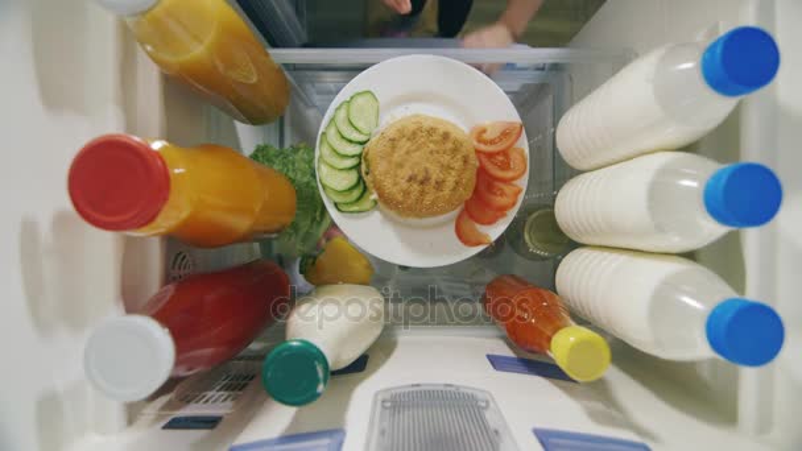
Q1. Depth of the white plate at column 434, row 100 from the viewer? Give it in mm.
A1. approximately 562 mm

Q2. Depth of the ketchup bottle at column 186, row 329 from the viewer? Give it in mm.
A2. approximately 391 mm

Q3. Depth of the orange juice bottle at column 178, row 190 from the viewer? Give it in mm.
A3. approximately 359 mm

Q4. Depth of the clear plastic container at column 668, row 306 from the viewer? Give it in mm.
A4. approximately 373 mm

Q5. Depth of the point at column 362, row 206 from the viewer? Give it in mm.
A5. approximately 549 mm

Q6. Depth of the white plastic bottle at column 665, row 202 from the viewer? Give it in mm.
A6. approximately 384 mm

